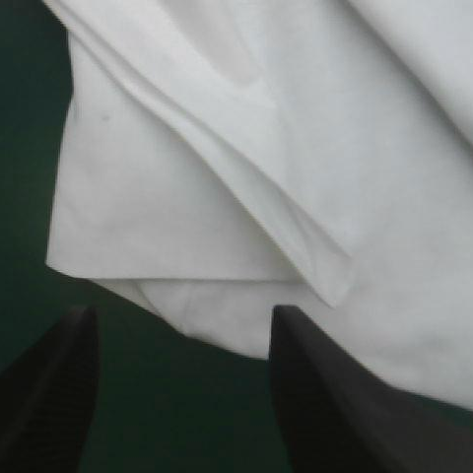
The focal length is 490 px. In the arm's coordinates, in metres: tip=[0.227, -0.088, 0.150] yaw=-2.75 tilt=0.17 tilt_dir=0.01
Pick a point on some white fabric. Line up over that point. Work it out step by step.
White fabric: at (266, 153)
Spot straight below the gripper: (213, 244)
Offset right in the picture ≈ 0.019 m
Offset up in the picture ≈ 0.035 m
Picture right, in the arm's axes = (cos(yaw), sin(yaw)) = (cos(-2.75), sin(-2.75)) = (-0.924, -0.382)
Picture up, in the arm's axes = (-sin(yaw), cos(yaw)) = (0.382, -0.924)
Move = offset right · picture right + offset up · picture up = 0.019 · (-0.924, -0.382) + 0.035 · (0.382, -0.924) = (-0.004, -0.040) m
Target = tip + move = (0.227, -0.088) + (-0.004, -0.040) = (0.223, -0.128) m
Length of the move = √((-0.004)² + (-0.040)²) = 0.040 m
Lined up to begin with (within 0.02 m)? 0.040 ≥ 0.02, so no
